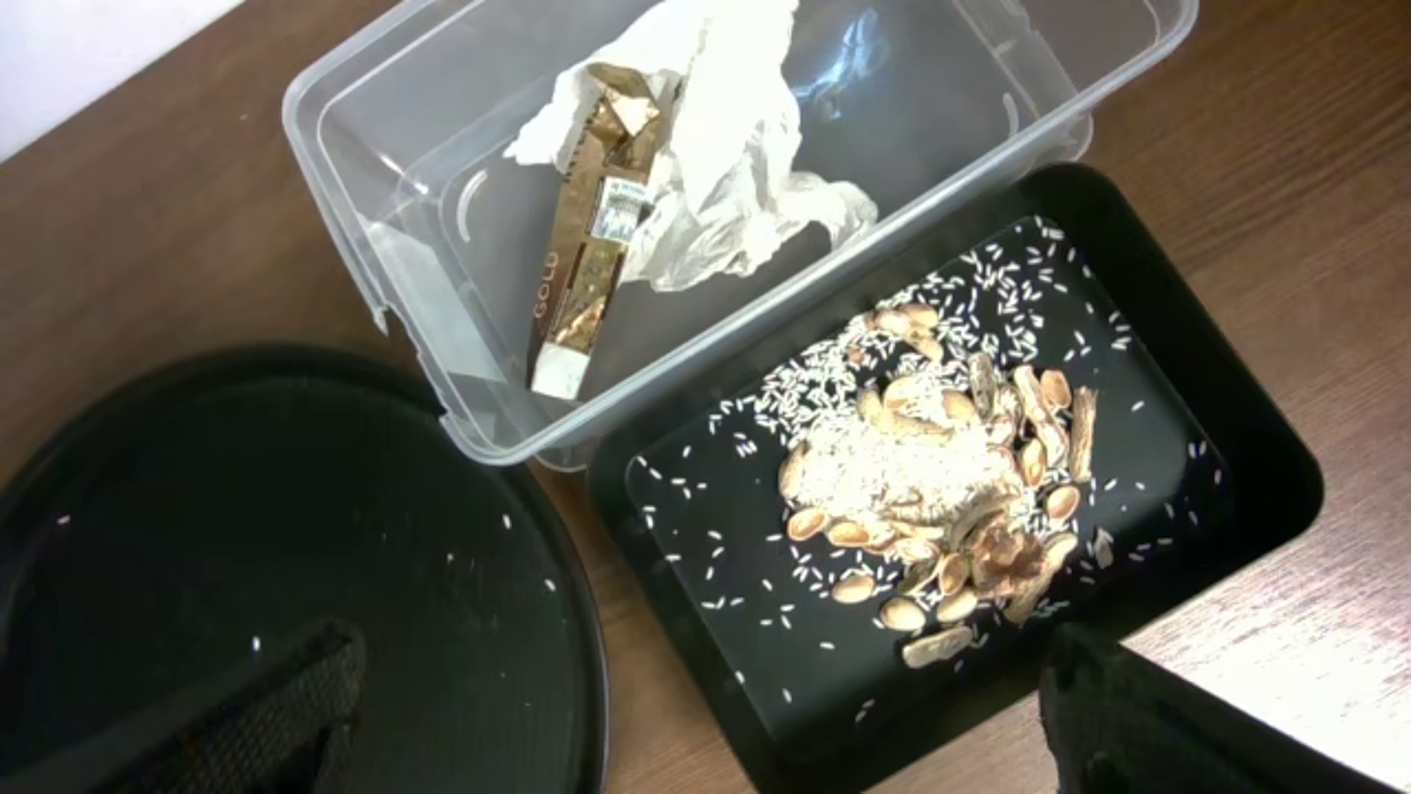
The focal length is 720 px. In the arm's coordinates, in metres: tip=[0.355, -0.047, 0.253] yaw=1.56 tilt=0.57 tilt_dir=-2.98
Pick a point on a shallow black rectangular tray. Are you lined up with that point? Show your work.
Shallow black rectangular tray: pixel (865, 715)
Going straight down, the gripper lands at: (760, 536)
Error right in the image ≈ 0.049 m
Error up in the image ≈ -0.082 m
Image right, in the arm's axes = (cos(yaw), sin(yaw)) = (cos(1.56), sin(1.56)) = (0.011, 1.000)
Image up, in the arm's axes = (-sin(yaw), cos(yaw)) = (-1.000, 0.011)
Move = error right × image right + error up × image up = 0.049 × (0.011, 1.000) + (-0.082) × (-1.000, 0.011) = (0.083, 0.048) m
New position = tip + move = (0.355, -0.047) + (0.083, 0.048) = (0.438, 0.001) m
Length of the move = √(0.083² + 0.048²) = 0.096 m
Lined up (within 0.02 m)? 0.096 ≥ 0.02, so no
